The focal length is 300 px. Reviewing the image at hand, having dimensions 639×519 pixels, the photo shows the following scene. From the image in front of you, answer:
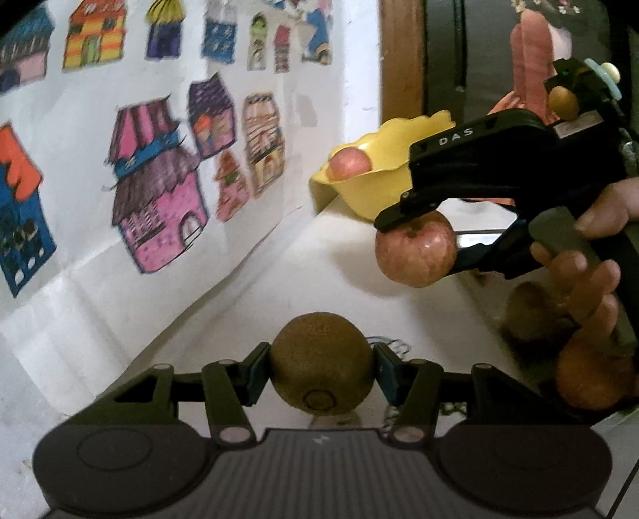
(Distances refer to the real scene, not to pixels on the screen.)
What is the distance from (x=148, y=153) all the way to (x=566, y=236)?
0.804ft

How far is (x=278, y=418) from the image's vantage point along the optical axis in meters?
0.175

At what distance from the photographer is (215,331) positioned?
238 mm

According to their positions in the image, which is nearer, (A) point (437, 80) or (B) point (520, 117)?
(B) point (520, 117)

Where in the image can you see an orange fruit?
(587, 379)

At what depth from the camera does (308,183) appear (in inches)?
15.95

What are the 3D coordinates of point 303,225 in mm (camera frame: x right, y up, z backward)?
(-24, 70, -400)

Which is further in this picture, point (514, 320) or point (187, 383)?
point (514, 320)

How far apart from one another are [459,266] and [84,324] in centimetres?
26.8

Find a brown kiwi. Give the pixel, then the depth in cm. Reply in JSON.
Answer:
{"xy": [322, 362], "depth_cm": 11.8}

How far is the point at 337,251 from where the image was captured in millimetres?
350

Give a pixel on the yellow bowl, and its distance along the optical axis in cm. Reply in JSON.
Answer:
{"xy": [383, 180], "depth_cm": 33.3}

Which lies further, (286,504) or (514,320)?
(514,320)

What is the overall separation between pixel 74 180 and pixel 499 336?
1.071 feet

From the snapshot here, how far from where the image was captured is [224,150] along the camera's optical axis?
0.712 ft

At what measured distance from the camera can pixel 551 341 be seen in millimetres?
195

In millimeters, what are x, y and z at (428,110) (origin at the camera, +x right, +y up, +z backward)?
(274, 426, -637)

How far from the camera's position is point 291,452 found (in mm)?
53

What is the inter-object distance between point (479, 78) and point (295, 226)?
2.159 ft

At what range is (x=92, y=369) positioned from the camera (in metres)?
0.129
